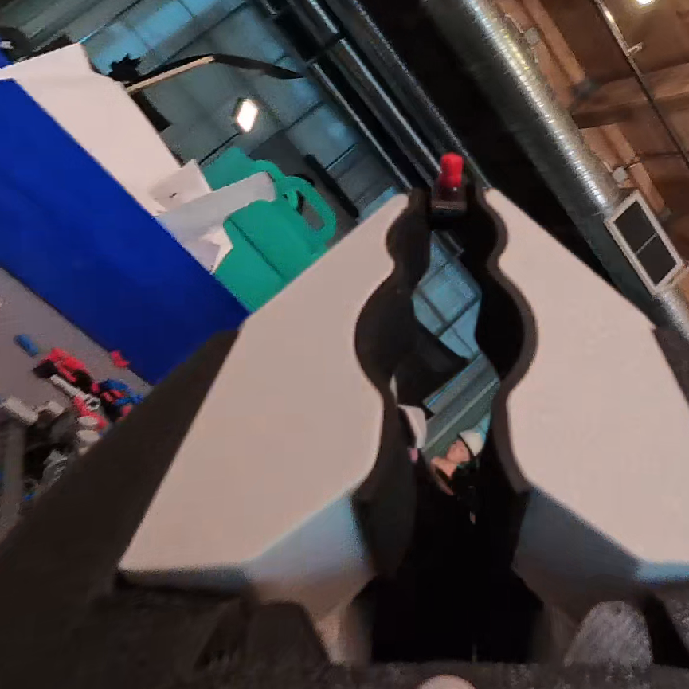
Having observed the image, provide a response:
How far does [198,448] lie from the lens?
0.08 metres

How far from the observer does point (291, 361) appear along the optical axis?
9.4 cm

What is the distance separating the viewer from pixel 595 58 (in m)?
4.05

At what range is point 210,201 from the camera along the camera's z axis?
0.52 m

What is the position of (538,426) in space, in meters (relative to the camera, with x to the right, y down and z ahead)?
(0.025, 0.010, 0.078)

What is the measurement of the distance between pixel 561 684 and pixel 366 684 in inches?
0.62

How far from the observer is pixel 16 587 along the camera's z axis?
7.2 cm

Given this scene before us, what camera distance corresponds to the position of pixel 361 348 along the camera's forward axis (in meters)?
0.09

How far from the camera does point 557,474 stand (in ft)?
0.24

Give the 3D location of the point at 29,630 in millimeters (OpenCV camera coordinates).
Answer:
(-27, 25, 68)

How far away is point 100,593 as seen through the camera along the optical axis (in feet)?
0.23

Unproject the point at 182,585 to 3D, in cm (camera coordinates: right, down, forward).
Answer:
(-1.5, 2.3, 7.0)

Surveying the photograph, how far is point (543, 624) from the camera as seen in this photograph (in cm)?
11.7
